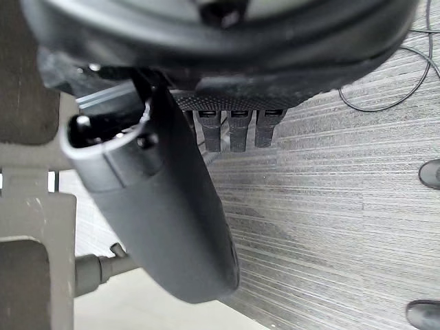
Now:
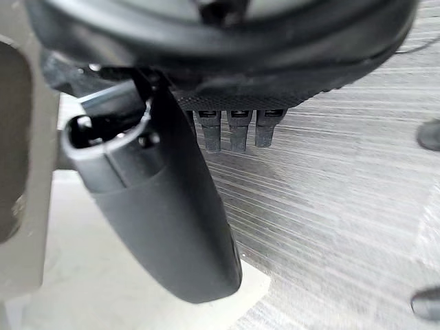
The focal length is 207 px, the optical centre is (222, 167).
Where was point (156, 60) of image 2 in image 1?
on the gripper
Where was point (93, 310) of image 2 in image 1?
out of view
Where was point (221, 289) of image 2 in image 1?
on the gripper
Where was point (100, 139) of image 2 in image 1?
on the gripper
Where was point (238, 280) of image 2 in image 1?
on the gripper
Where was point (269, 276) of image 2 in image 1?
out of view
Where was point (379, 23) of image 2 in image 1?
on the gripper
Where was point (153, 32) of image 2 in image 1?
on the gripper
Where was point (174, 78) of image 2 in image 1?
on the gripper
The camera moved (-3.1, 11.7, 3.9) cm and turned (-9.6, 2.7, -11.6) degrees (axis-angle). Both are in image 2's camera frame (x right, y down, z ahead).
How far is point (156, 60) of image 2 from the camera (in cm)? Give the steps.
Same point in image 1: it moves with the camera, so can't triangulate
Estimated depth ≈ 4.8 cm
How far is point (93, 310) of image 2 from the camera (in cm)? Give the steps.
Same point in image 1: out of view, so can't triangulate
Estimated depth ≈ 40.1 cm
